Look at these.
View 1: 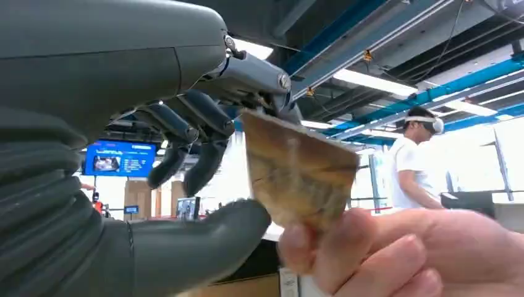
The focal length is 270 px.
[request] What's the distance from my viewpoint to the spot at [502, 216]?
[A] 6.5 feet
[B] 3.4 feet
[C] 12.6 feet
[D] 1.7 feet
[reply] [A]
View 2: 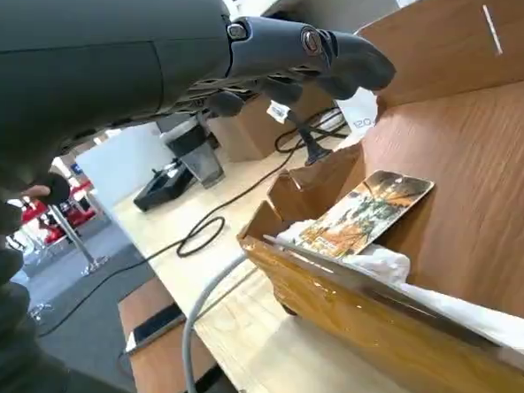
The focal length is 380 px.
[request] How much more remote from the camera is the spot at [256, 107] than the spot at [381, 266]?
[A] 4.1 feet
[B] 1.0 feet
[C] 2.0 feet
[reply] [C]
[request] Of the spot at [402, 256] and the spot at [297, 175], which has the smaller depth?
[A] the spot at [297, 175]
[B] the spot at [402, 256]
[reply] [B]
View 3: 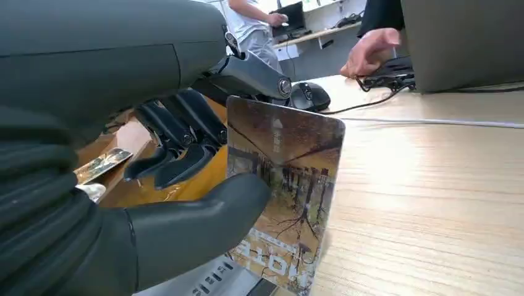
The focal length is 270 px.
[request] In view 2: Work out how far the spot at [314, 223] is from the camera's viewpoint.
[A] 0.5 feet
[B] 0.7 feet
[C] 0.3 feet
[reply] [B]
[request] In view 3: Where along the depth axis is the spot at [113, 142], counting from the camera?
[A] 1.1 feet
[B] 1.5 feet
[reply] [A]
